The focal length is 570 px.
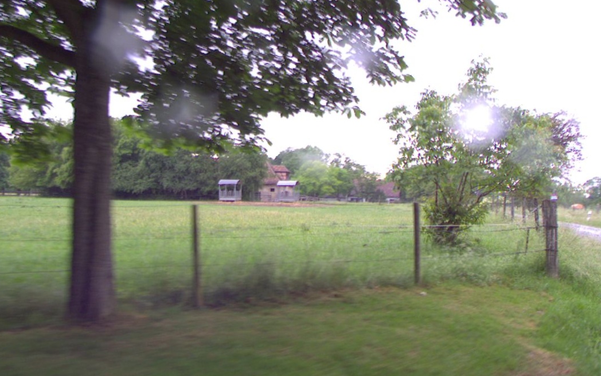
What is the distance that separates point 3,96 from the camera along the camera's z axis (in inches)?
359

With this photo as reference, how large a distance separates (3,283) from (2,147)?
261cm

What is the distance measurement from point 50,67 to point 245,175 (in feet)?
227

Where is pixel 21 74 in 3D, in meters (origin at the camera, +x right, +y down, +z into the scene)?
(-4.88, -1.92, 9.65)

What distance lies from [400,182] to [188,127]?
5316 millimetres

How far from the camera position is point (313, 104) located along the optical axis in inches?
379

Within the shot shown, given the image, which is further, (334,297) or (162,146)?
(162,146)

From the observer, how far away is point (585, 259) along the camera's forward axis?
1051cm

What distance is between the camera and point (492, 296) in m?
8.35

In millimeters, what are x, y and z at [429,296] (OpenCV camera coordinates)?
(1796, 1460, 8093)

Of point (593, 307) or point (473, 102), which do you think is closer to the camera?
point (593, 307)

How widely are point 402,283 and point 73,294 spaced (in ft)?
15.8

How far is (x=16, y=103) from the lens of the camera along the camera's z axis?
8.65 m

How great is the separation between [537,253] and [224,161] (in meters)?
68.2

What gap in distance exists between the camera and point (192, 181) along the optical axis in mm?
77262

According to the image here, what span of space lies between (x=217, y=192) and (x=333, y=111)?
70.8 meters

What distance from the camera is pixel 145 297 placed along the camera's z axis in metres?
7.91

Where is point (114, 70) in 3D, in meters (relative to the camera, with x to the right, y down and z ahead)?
(-2.20, -1.33, 6.61)

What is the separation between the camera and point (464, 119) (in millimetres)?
13797

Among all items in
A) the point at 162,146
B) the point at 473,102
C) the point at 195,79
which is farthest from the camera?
the point at 473,102

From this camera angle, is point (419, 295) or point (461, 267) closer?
point (419, 295)

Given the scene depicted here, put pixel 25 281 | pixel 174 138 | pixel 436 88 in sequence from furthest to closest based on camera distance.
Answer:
pixel 436 88
pixel 174 138
pixel 25 281

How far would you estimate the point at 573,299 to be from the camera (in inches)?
327
